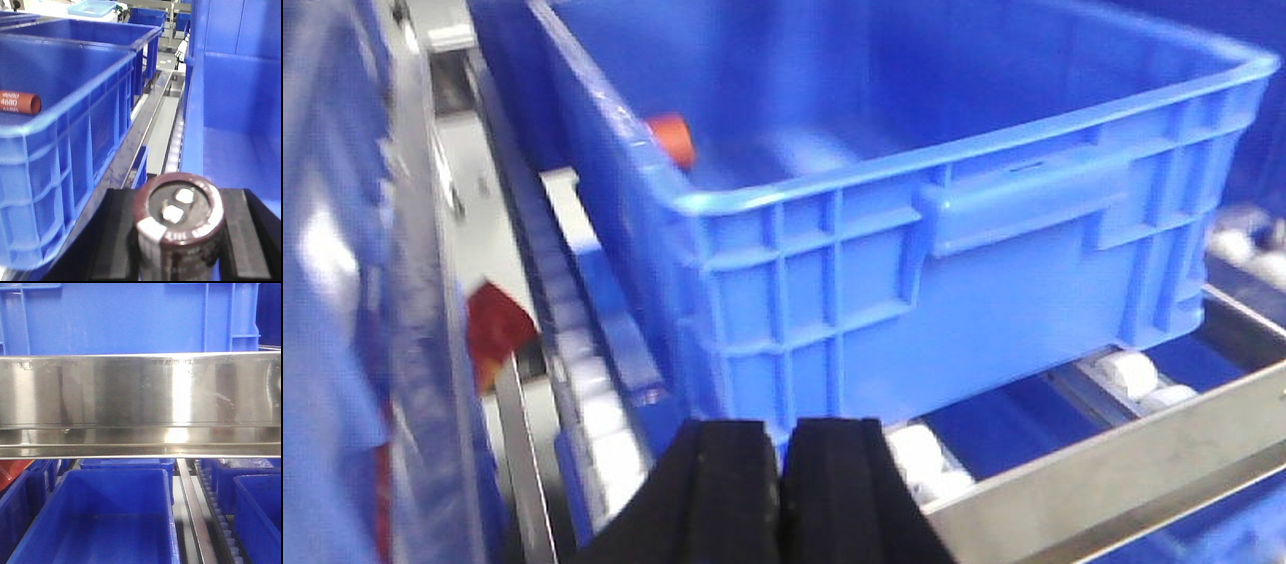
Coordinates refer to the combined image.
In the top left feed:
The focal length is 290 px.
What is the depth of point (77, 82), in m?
0.634
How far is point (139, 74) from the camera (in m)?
0.759
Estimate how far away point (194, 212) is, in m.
0.087
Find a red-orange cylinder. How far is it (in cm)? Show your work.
Position in the image: (17, 102)
Edges: (16, 112), (18, 92)
Apparent size = sqrt((18 - 16)^2 + (112 - 92)^2) = 20 px
True size ≈ 4.3 cm
Distance from the camera = focal length * true size / apparent size = 290 * 4.3 / 20 = 62.4 cm
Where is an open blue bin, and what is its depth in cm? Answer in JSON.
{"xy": [272, 99], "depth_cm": 59.5}
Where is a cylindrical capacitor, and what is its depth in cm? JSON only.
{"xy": [179, 225], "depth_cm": 8.3}
